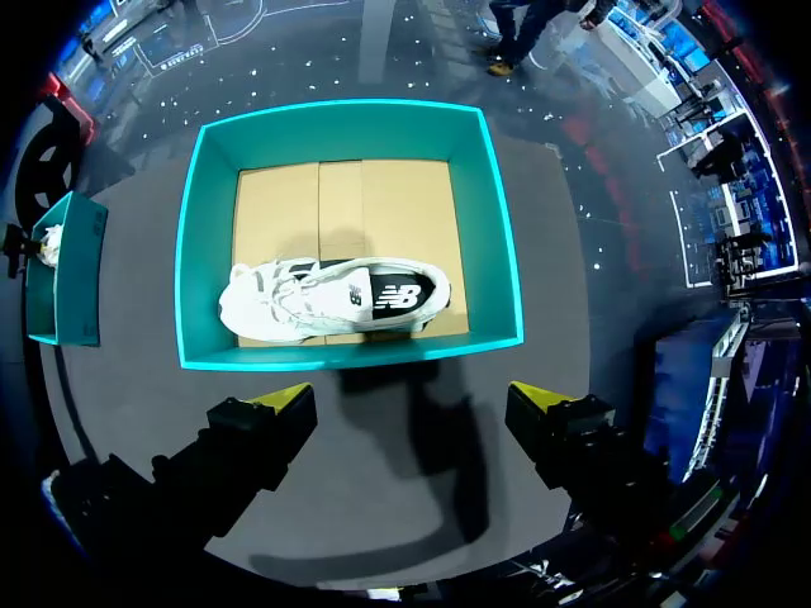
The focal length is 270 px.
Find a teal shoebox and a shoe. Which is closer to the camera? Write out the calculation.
Teal shoebox: pixel (352, 129), depth ≈ 30.8 cm
Shoe: pixel (292, 300), depth ≈ 27.1 cm
Depths: 27.1 < 30.8
Closer: shoe
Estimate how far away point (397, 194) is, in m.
0.395
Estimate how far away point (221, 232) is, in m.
0.305
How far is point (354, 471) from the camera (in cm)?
35.0
